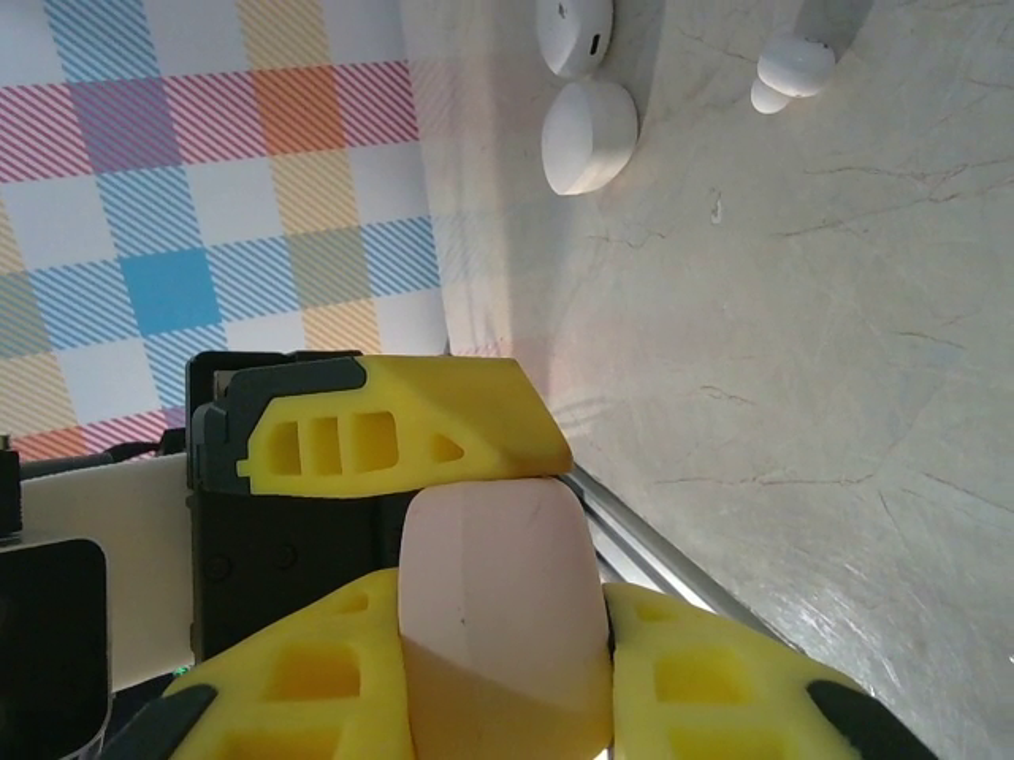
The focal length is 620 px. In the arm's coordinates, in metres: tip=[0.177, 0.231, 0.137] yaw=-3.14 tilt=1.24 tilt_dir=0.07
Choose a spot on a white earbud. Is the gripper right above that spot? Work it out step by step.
White earbud: pixel (794, 67)
Where the gripper would land: right of the image
Error right in the image ≈ -0.092 m
Error up in the image ≈ 0.066 m
Image right, in the arm's axes = (cos(yaw), sin(yaw)) = (cos(-3.14), sin(-3.14)) = (-1.000, -0.002)
Image up, in the arm's axes = (-sin(yaw), cos(yaw)) = (0.002, -1.000)
Move = error right * image right + error up * image up = -0.092 * (-1.000, -0.002) + 0.066 * (0.002, -1.000) = (0.092, -0.066) m
Goal = tip + move = (0.177, 0.231) + (0.092, -0.066) = (0.269, 0.165) m
Distance to move = sqrt(0.092^2 + (-0.066)^2) = 0.113 m
Lined up (within 0.02 m)? 0.113 >= 0.02, so no
